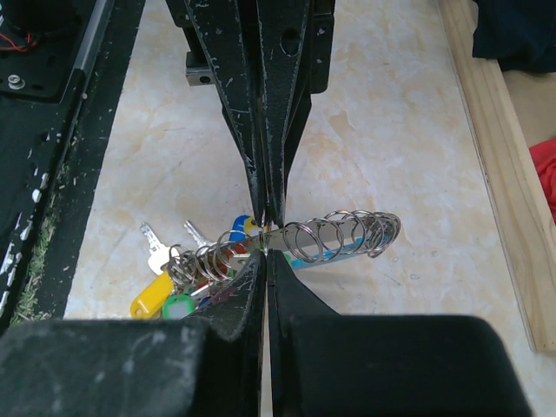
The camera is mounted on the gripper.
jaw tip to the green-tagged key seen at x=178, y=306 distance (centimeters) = 13.9
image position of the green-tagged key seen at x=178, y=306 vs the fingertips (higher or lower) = lower
